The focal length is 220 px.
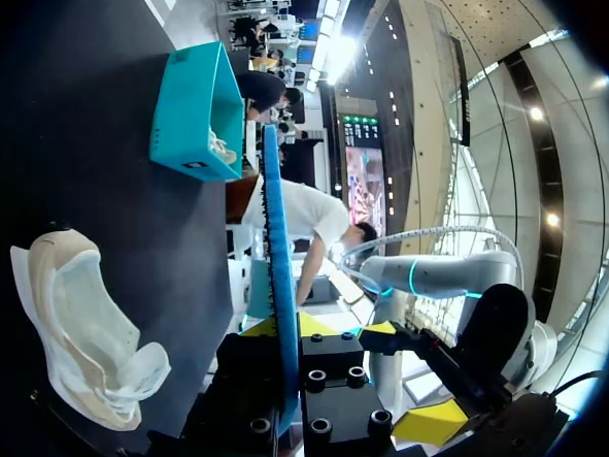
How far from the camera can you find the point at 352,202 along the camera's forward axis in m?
6.70

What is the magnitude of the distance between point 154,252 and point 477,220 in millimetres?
6177

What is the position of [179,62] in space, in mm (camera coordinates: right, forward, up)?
(-283, 333, 389)

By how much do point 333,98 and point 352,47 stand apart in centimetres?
198.3

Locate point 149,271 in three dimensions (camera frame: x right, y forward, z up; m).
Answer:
(-0.312, 0.356, -0.088)

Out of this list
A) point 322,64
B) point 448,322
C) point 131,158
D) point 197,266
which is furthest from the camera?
point 322,64

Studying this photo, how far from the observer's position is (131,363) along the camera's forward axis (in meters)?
0.14

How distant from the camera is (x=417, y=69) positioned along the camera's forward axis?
419.8cm

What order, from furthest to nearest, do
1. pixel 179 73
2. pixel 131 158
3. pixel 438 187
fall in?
pixel 438 187 → pixel 179 73 → pixel 131 158

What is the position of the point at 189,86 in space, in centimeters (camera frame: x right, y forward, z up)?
(-24.1, 34.3, 30.5)

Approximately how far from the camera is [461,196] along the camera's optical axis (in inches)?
185.57

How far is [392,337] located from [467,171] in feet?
20.01

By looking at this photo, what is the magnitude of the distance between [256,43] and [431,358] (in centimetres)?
561.6

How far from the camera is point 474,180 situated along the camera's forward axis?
4.20 meters

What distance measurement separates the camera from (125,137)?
0.26m

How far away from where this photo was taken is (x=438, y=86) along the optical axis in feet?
13.73

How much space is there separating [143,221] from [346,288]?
5722 mm

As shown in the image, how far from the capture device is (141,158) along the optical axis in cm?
32.3

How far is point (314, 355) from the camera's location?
0.07m

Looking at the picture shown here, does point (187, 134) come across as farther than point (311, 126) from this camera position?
No

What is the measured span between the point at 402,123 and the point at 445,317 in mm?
5379

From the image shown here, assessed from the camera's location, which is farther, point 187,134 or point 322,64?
point 322,64

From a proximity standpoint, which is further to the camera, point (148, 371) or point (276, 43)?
point (276, 43)
